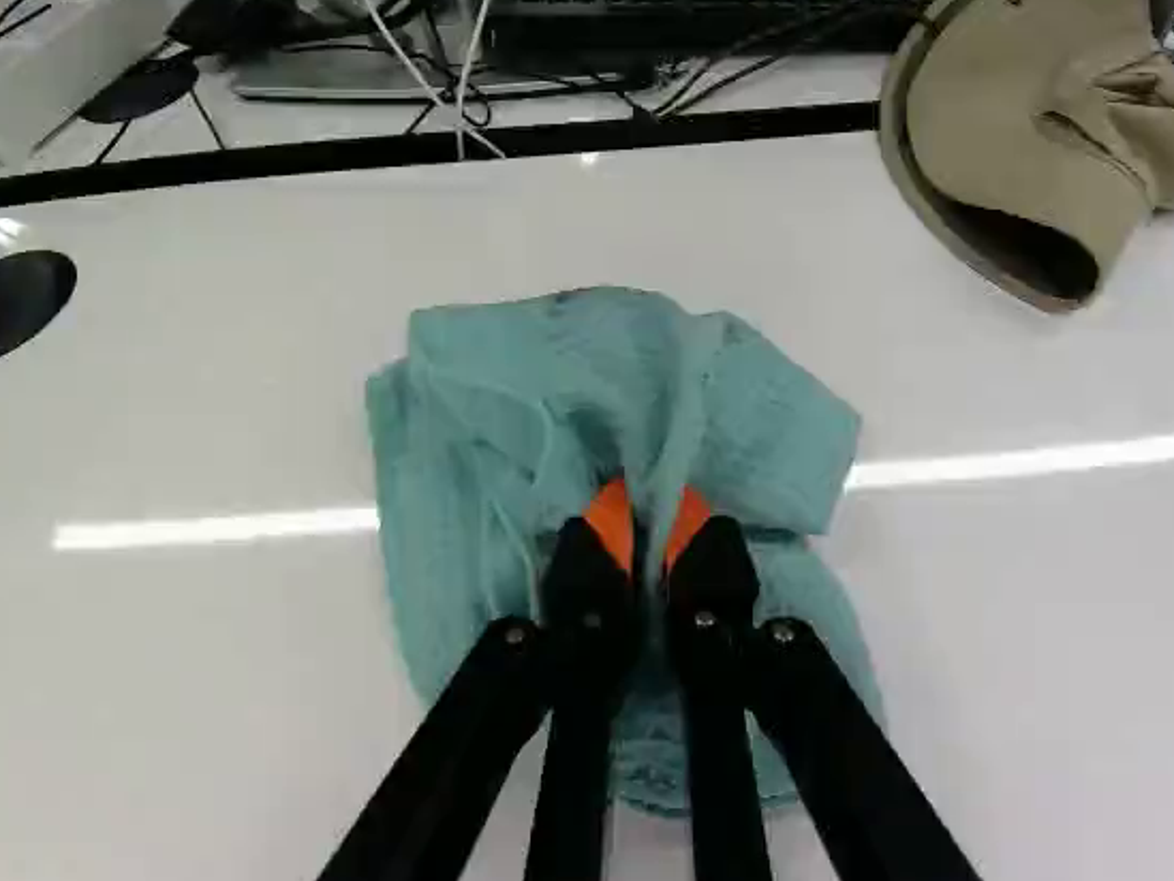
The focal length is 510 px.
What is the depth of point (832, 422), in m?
0.203
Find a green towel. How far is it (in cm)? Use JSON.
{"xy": [512, 407], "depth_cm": 18.6}
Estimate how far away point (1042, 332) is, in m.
0.268
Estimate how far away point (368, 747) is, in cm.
17.1
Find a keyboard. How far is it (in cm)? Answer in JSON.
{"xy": [663, 11], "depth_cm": 36.8}
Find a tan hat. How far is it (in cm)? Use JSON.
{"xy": [1040, 125], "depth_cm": 32.0}
